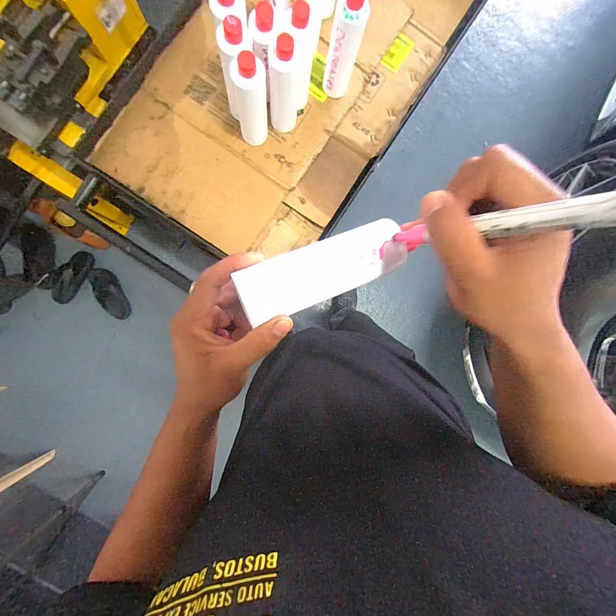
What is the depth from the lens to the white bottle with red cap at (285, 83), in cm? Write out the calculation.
Opposite edges: (282, 32), (286, 133)
Physical span parallel to the image plane ≈ 17.0 cm
Span in the image = √((286 − 282)² + (133 − 32)²) = 101 px
Focal length ≈ 290 px
Depth = focal length × physical span ÷ span in the image = 290 × 17.0 ÷ 101 = 48.8 cm
